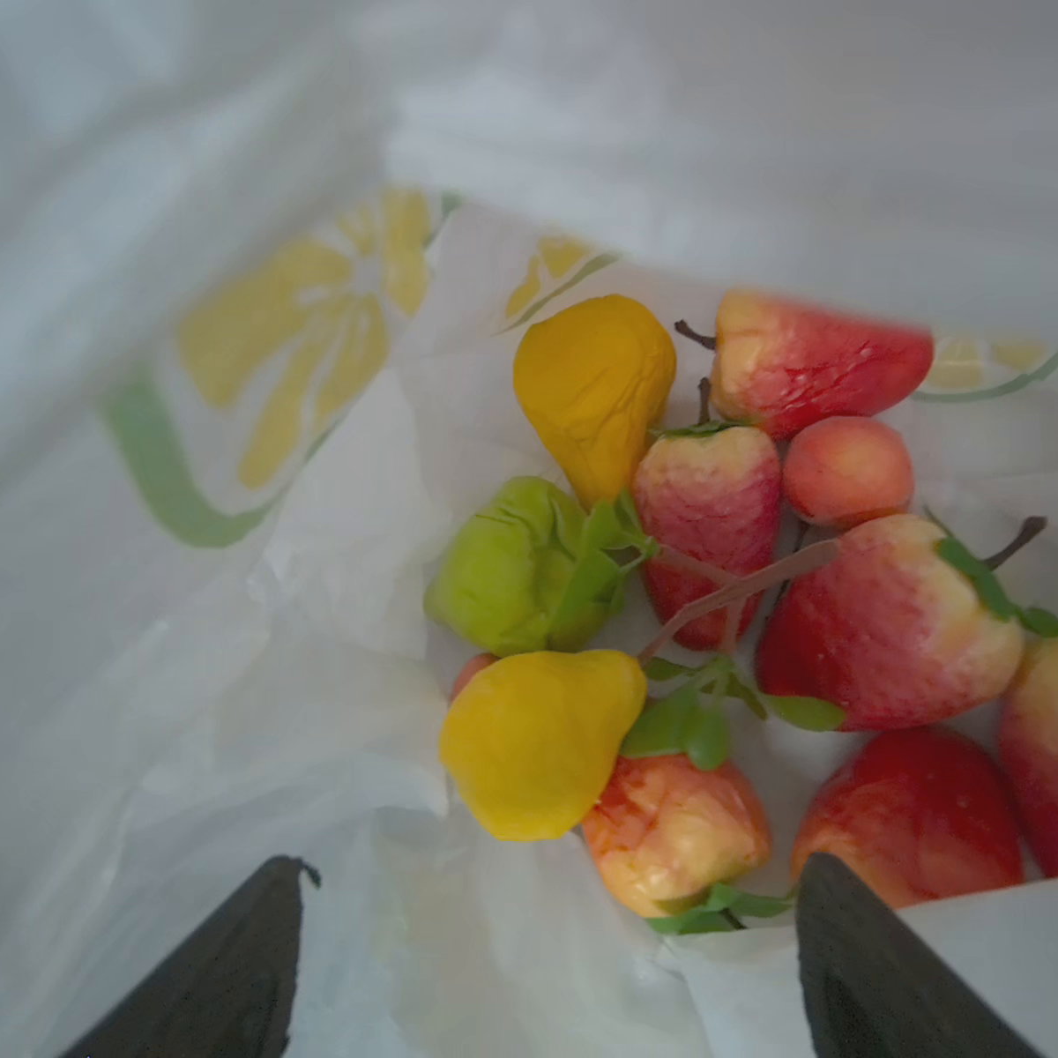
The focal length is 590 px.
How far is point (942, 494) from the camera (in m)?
0.206
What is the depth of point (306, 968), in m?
0.220
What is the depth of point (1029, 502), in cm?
19.6
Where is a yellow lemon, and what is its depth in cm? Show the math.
Position in the image: (543, 714)
Opposite edges: (457, 697), (612, 769)
Span in the image = √((612 - 457)² + (769 - 697)²) = 171 px
Real span ≈ 5.4 cm
Distance from the camera = focal length × real span / span in the image = 590 × 5.4 / 171 = 18.6 cm
